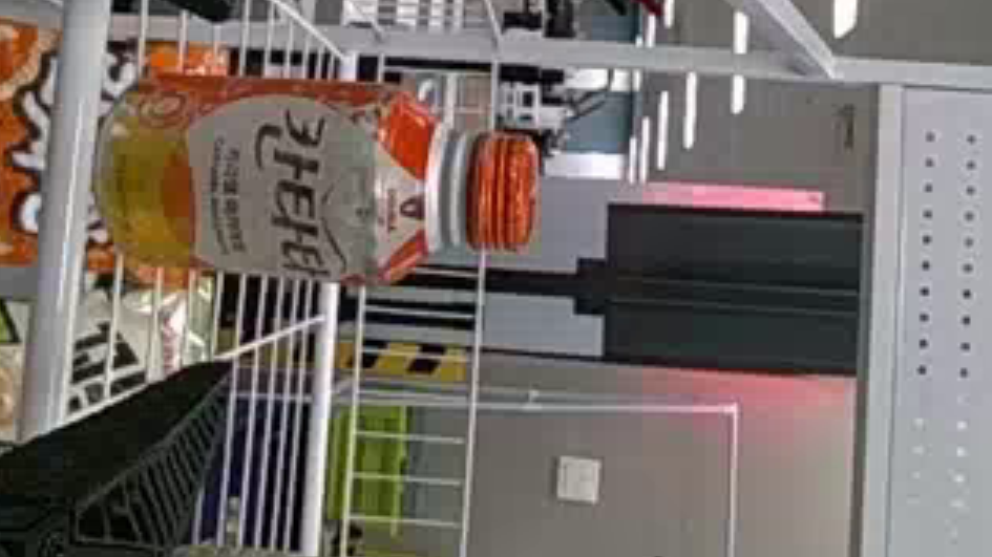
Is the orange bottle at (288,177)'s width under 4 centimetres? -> no
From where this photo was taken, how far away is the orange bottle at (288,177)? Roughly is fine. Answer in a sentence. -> The camera is separated from the orange bottle at (288,177) by 19 centimetres.
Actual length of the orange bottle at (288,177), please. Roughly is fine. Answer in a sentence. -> From one end to the other, the orange bottle at (288,177) is roughly 13 centimetres.
